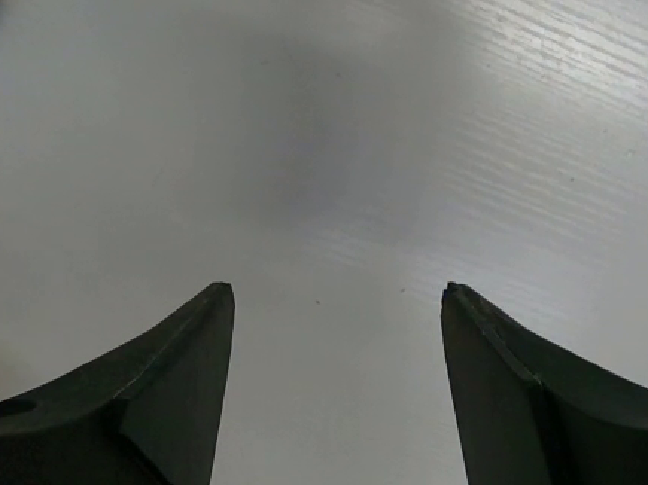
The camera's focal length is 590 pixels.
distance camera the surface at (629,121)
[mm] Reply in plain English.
Relative to the camera, the surface at (629,121) sits at a depth of 227 millimetres.
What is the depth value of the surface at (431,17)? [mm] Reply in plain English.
The depth of the surface at (431,17) is 223 millimetres.
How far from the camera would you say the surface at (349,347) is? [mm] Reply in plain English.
Along the camera's viewing axis, the surface at (349,347) is 292 millimetres out.
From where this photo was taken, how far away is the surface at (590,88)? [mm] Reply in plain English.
Relative to the camera, the surface at (590,88) sits at a depth of 224 millimetres.
